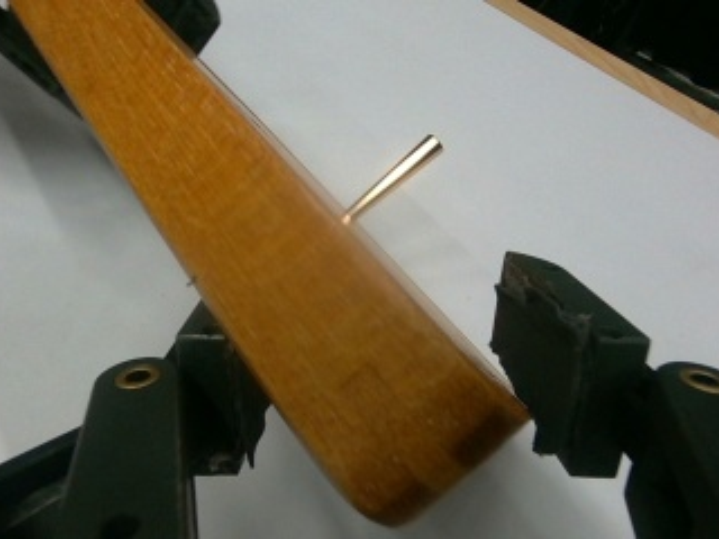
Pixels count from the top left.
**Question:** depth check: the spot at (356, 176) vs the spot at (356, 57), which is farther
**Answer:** the spot at (356, 57)

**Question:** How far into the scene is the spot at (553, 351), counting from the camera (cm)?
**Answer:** 7.9 cm

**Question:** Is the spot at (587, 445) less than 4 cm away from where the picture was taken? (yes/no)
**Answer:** no

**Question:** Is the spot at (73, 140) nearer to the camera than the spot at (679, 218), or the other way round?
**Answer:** the spot at (73, 140)

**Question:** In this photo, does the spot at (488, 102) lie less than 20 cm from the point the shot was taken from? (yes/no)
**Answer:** no

